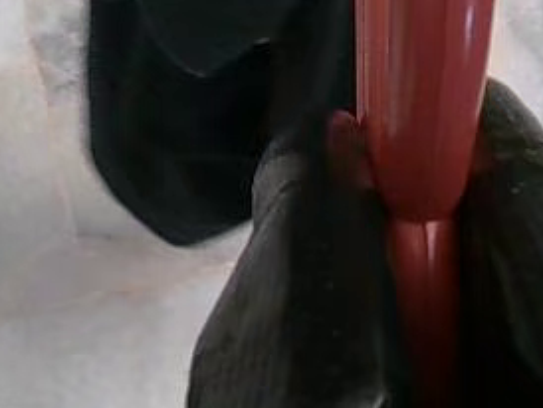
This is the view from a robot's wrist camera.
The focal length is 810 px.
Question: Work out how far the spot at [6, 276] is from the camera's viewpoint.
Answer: 75.6 cm

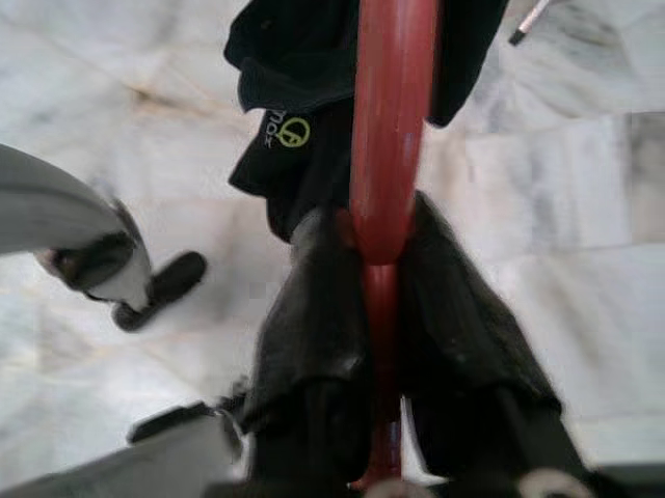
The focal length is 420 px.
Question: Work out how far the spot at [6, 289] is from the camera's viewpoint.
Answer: 76.3 cm

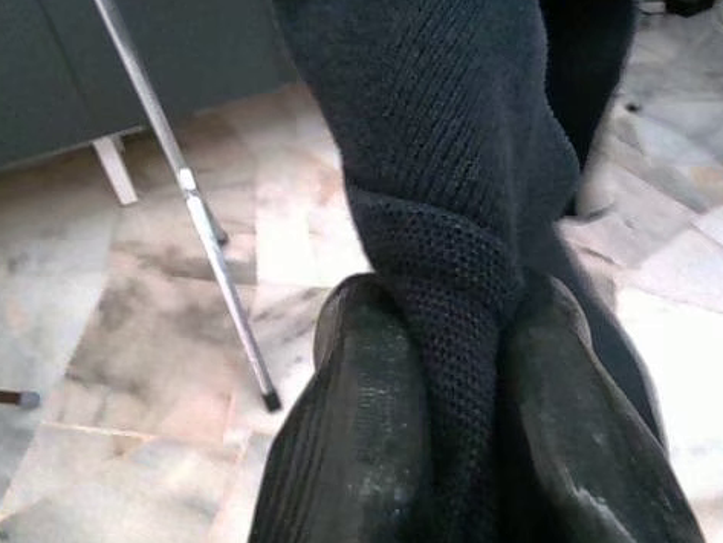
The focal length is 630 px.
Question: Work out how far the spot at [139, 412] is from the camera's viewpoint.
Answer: 98.1 cm

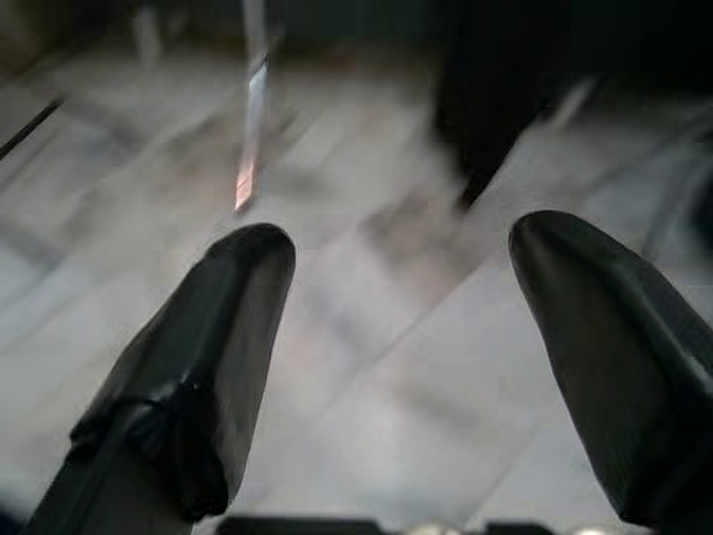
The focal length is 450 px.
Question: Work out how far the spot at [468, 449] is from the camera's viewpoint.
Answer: 84.7 cm

